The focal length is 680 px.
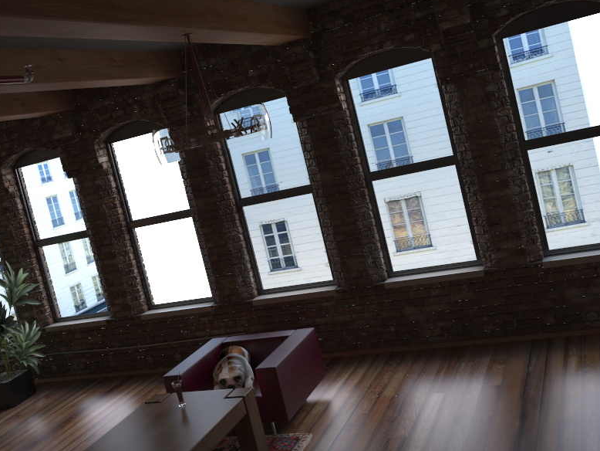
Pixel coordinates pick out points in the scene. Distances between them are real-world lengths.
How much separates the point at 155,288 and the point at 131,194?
3.67 feet

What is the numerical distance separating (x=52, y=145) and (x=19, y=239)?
1.38 meters

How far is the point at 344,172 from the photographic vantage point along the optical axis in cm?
656

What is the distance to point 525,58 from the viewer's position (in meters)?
5.90

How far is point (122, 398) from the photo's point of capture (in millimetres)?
7349

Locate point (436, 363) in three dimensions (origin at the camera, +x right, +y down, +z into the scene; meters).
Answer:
(1.22, 1.22, 6.23)

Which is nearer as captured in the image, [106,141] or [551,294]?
[551,294]

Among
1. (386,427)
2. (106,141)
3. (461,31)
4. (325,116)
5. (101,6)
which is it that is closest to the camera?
(101,6)

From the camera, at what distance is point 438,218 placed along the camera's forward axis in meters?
6.50

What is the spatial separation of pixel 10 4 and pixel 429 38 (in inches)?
153

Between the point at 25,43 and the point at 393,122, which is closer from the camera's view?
the point at 25,43

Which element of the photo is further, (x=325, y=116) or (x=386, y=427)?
(x=325, y=116)

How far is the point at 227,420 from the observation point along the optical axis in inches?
189

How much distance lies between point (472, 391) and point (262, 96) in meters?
3.42

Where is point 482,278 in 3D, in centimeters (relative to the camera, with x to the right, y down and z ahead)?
(166, 48, 630)

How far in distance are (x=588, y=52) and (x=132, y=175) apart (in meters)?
4.88

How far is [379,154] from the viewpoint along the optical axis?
6.60 metres

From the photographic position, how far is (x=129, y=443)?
4698mm

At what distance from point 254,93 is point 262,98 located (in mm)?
109

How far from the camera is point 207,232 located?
7297 millimetres

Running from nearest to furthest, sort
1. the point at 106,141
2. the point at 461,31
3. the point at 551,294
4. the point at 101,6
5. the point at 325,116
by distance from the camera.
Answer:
the point at 101,6, the point at 461,31, the point at 551,294, the point at 325,116, the point at 106,141

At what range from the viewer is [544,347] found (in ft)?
19.7

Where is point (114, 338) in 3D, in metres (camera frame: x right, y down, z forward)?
(-2.18, 1.32, 8.10)
